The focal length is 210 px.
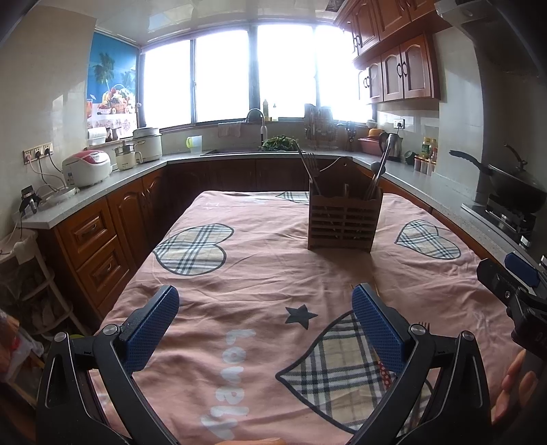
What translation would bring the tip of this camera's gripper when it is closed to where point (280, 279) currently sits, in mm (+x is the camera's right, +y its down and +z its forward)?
(28, 55, 211)

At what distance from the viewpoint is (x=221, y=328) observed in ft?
0.818

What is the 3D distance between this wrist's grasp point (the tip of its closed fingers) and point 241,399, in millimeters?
147

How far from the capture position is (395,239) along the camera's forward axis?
443mm

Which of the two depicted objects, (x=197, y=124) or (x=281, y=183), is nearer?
(x=281, y=183)

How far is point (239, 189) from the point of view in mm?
1546

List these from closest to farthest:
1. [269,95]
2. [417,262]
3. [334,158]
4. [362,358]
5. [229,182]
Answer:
1. [362,358]
2. [417,262]
3. [334,158]
4. [229,182]
5. [269,95]

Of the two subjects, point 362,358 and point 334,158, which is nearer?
point 362,358

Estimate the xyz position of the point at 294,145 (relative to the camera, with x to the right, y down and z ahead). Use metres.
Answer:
(0.251, -0.630, 1.604)

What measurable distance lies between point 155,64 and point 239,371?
9.193 ft

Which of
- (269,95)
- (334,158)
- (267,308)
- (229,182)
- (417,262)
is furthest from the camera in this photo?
(269,95)

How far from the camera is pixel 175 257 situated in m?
0.394

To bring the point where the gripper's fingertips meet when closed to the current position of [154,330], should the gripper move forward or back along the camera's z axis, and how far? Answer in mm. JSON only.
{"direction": "back", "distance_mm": 52}

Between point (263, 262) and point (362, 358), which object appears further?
point (263, 262)

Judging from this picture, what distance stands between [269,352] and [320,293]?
0.418 feet

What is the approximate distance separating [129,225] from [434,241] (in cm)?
139.1

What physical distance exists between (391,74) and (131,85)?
250.0cm

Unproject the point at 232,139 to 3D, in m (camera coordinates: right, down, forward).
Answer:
(-0.287, -0.806, 1.879)

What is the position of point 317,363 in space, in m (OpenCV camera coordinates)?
(0.063, 0.161, 0.200)

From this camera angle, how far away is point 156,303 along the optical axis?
0.086 meters

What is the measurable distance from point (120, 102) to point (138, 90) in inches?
15.10

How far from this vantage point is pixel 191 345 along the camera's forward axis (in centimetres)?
22.2

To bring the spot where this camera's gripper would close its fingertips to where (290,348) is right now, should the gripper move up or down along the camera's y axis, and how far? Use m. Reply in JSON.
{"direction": "down", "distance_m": 0.114}

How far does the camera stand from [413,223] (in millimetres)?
498

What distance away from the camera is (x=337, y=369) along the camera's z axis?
7.46 inches

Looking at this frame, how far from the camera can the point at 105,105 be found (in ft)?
4.340

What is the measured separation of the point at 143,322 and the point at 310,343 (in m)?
0.217
